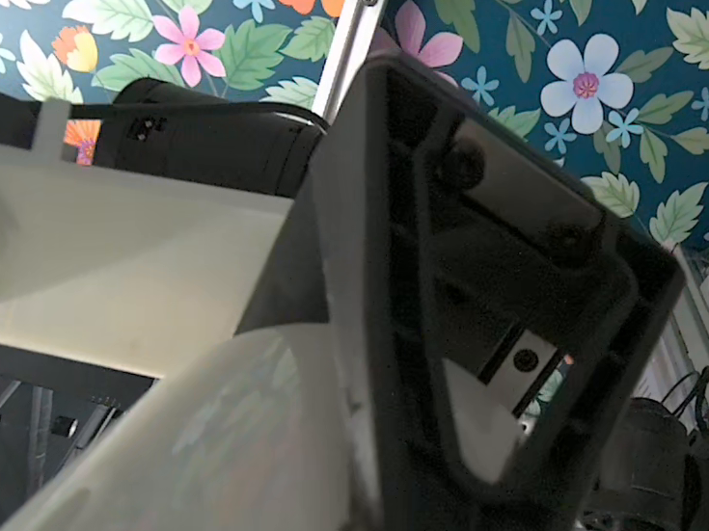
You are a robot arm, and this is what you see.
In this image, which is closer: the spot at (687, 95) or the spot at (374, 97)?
the spot at (374, 97)
